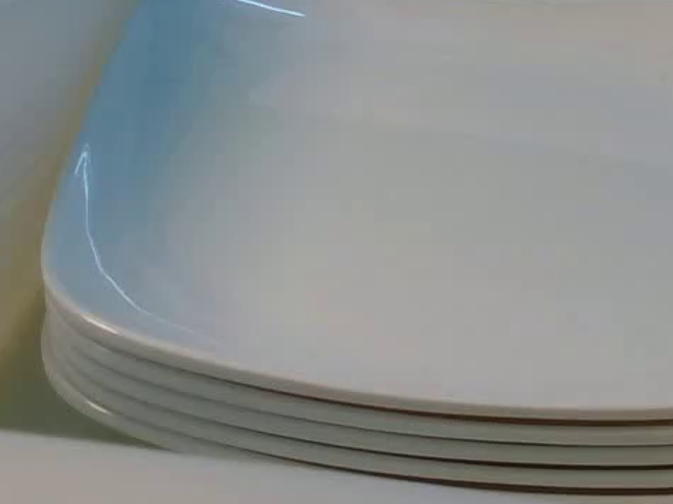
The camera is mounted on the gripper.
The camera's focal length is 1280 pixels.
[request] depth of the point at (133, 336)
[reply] Around 0.303 m.
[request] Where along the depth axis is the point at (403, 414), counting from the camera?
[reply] Around 0.295 m.
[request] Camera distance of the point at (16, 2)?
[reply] Around 0.366 m.
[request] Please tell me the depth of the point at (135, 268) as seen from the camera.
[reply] Around 0.340 m.
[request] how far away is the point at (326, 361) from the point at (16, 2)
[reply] Around 0.140 m.
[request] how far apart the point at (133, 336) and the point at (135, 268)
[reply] Around 0.040 m.
